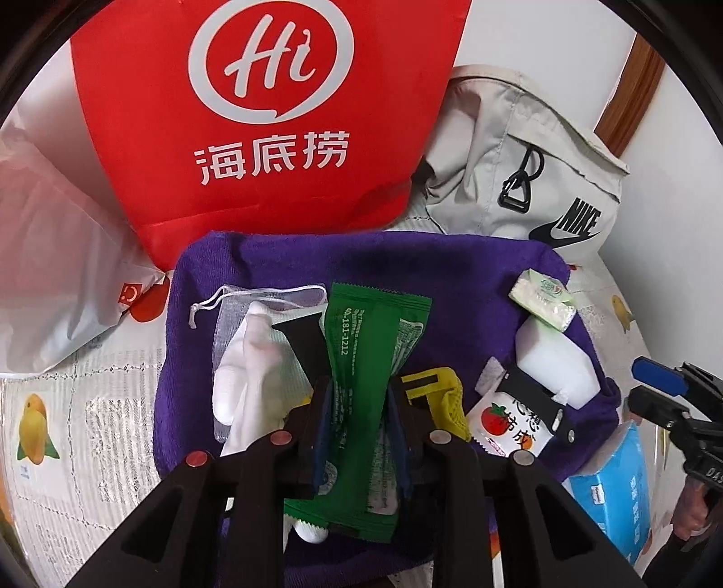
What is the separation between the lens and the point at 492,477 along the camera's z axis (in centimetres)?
6.4

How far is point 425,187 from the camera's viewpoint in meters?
0.262

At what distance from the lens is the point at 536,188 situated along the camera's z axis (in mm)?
195

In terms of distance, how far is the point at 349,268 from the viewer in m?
0.202

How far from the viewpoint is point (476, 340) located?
20.6 centimetres

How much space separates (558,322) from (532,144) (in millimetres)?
151

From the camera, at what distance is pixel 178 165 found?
12.3 centimetres

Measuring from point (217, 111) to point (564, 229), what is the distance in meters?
0.318

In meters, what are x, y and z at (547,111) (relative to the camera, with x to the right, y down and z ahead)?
(0.164, -0.175, 0.147)

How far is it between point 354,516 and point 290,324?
11.0 centimetres

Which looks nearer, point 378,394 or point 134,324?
point 378,394

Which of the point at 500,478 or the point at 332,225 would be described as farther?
the point at 332,225

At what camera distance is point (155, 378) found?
0.152m

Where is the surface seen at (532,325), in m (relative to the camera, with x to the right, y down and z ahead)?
(0.137, 0.009, 0.187)

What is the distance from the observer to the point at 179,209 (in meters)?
0.151

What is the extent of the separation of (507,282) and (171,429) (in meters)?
0.285

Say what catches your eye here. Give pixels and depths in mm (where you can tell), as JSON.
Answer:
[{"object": "purple towel", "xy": [406, 262], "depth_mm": 213}, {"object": "white plastic bag", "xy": [49, 253]}, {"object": "tomato-print packet", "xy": [506, 425], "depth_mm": 160}, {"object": "yellow mesh pouch", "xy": [445, 398]}, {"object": "mesh drawstring pouch", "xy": [231, 318]}, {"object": "green sachet", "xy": [366, 361], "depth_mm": 126}]

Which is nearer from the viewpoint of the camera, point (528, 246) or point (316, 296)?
point (316, 296)
